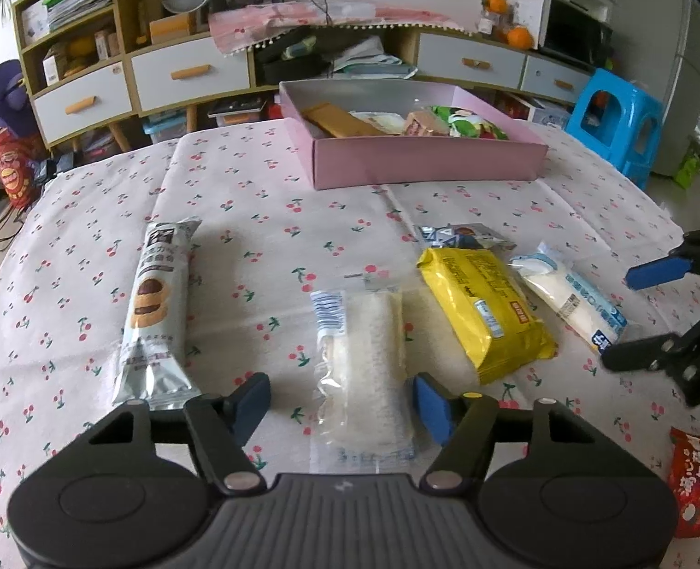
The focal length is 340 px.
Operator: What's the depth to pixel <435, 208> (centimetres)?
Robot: 27.1cm
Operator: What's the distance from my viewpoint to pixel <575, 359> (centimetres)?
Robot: 17.7cm
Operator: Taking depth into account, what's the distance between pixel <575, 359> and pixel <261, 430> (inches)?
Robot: 7.3in
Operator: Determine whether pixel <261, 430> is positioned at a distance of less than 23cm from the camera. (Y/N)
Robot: Y
